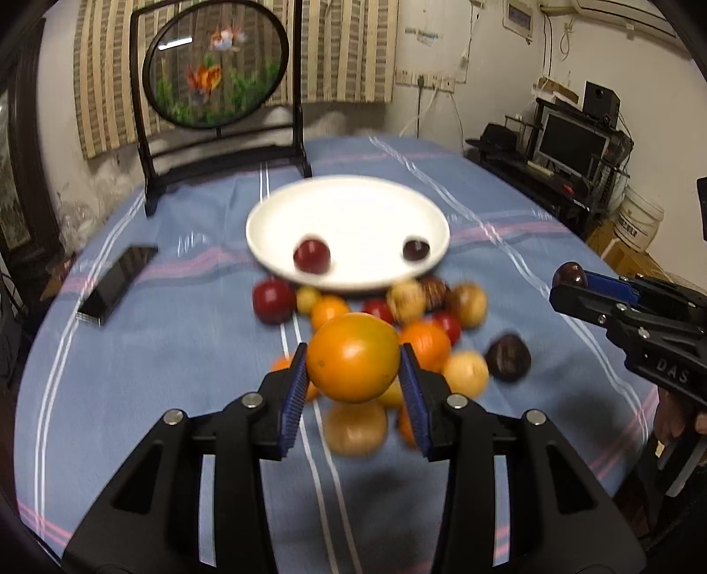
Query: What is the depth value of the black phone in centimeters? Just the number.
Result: 27.7
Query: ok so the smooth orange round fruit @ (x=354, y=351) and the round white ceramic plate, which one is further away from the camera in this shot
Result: round white ceramic plate
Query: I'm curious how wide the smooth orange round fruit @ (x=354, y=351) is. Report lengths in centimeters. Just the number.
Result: 3.6
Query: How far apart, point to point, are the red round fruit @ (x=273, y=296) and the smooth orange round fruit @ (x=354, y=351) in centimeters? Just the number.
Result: 15.3
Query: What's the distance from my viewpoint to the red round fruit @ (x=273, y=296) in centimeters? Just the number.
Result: 23.0
